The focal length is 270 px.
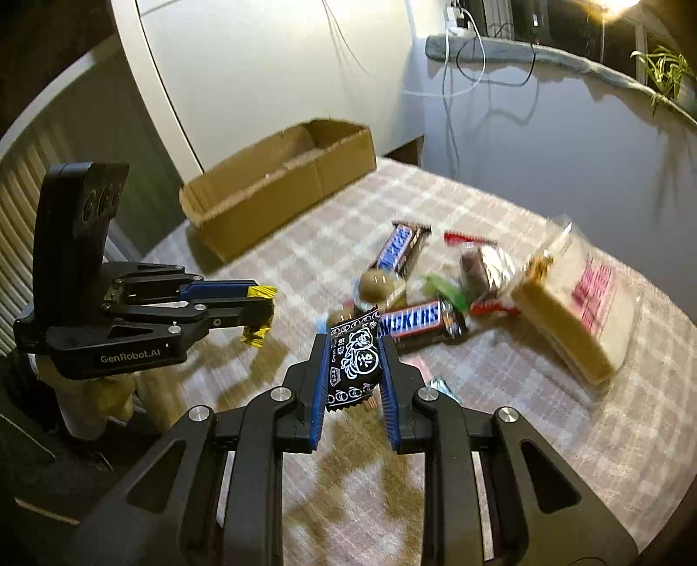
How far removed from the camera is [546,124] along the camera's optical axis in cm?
41.5

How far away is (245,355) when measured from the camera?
204 mm

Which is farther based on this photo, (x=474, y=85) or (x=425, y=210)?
(x=474, y=85)

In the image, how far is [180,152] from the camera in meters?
0.342

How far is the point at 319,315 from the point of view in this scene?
220 millimetres

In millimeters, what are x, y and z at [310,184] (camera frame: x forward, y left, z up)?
(302, 47, 107)

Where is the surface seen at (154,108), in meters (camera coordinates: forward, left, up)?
(0.269, 0.303, 0.258)

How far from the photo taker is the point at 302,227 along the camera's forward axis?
0.304 meters

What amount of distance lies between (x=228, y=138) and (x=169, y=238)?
7.91 inches

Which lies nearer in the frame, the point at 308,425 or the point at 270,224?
the point at 308,425

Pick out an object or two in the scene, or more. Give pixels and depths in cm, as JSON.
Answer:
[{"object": "bagged cake", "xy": [566, 314], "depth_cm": 12.7}, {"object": "black-and-white candy packet", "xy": [355, 365], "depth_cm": 10.9}]

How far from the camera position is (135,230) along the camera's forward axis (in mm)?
444

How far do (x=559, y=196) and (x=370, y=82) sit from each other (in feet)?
1.779

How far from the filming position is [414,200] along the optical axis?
0.973 ft

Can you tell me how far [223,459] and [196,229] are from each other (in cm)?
24.8

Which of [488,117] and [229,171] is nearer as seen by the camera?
[229,171]

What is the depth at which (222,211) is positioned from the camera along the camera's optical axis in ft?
0.809

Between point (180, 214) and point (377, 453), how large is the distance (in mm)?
598
